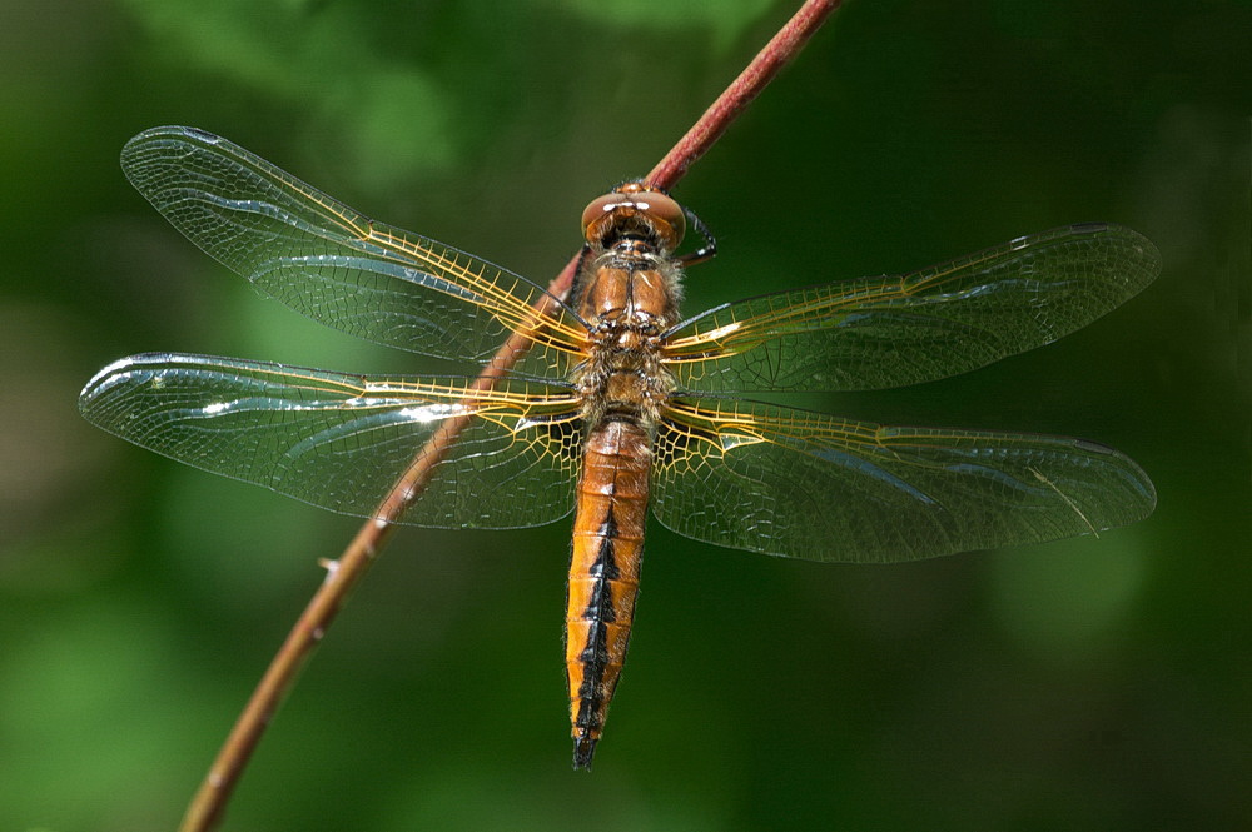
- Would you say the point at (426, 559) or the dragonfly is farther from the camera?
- My answer is the point at (426, 559).
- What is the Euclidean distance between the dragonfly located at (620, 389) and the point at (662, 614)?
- Close to 2.9cm.
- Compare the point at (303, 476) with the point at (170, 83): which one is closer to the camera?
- The point at (303, 476).
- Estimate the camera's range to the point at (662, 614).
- 11.9cm, roughly.
